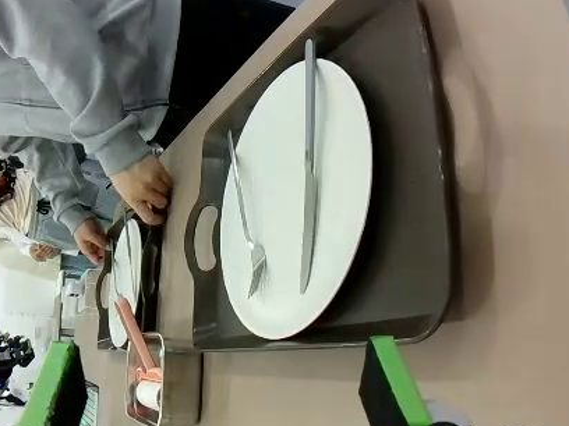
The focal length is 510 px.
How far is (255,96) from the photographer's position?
0.55 m

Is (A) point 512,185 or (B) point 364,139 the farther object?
(B) point 364,139

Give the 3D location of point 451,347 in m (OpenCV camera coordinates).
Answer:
(0.104, 0.082, 0.295)

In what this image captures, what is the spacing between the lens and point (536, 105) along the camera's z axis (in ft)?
0.88

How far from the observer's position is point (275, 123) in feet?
1.66

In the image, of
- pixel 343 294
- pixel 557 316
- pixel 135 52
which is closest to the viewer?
pixel 557 316

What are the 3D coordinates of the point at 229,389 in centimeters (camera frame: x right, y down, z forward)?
(-5.9, 19.7, 53.7)

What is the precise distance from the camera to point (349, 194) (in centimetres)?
38.3

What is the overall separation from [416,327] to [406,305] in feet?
0.10

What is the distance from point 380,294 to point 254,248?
0.591 ft

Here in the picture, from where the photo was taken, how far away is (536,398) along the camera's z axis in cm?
23.4

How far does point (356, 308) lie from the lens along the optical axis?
0.38 m

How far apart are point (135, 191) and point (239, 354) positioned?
35.4cm

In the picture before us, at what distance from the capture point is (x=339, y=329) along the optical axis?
1.258 ft

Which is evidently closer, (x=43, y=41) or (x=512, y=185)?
(x=512, y=185)

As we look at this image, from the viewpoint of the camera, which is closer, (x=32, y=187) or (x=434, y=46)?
(x=434, y=46)

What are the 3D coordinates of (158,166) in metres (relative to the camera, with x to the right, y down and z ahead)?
(-0.202, -0.076, 0.793)

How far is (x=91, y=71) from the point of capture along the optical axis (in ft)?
2.15

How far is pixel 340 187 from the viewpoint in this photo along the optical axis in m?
0.40

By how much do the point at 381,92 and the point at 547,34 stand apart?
0.498 feet

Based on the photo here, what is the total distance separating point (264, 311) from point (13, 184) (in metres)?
1.66

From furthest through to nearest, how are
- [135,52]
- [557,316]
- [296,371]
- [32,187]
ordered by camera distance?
[32,187], [135,52], [296,371], [557,316]

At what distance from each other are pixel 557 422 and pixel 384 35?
0.31 metres
